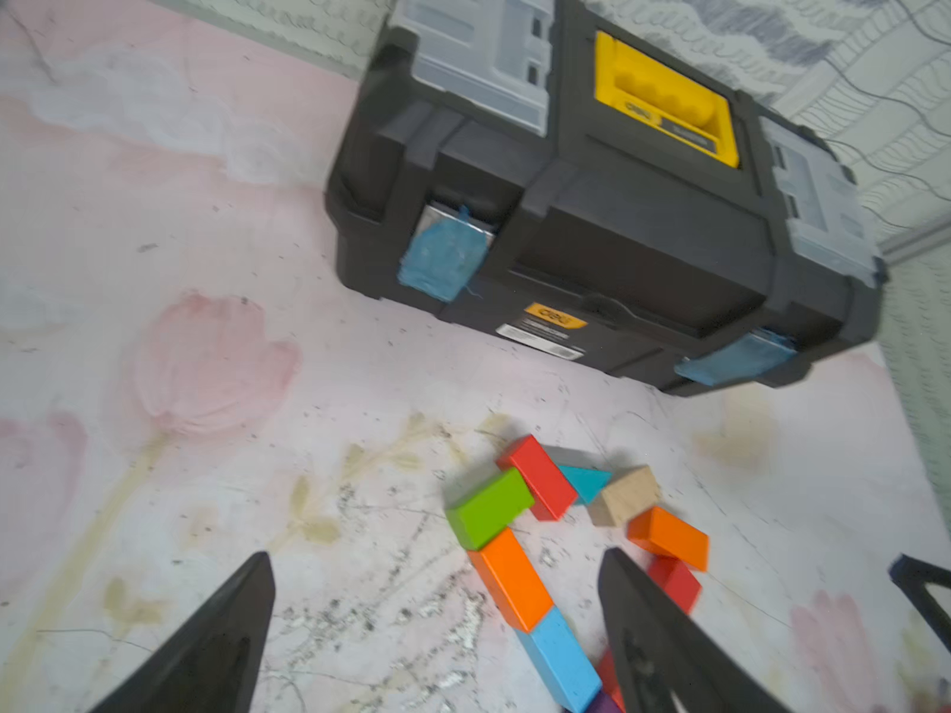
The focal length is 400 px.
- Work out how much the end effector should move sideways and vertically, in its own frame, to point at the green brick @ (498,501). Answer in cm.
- Go 4.6 cm right and 14.5 cm down.
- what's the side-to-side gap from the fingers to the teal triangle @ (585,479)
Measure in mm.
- My estimate is 123 mm right.
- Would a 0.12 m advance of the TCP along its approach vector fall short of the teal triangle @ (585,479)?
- yes
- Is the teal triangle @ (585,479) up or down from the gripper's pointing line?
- It's down in the gripper's frame.
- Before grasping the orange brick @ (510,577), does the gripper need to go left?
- no
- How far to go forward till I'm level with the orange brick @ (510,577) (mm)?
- About 123 mm, forward only.
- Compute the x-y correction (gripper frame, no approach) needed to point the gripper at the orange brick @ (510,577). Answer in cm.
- Shift 5.2 cm right and 17.8 cm down.
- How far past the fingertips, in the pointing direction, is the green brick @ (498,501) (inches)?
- The green brick @ (498,501): 6.3 in.
